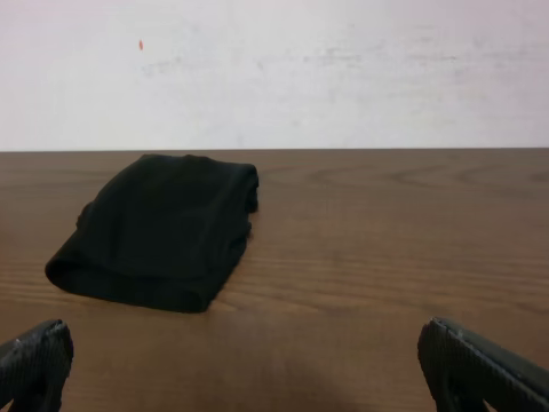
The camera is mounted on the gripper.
1. What is the remaining forward travel for the fingers to reach the black garment located at (x=149, y=255) in mm?
212
2. The black garment located at (x=149, y=255), left or right of the fingertips, and how much in mm?
left 89
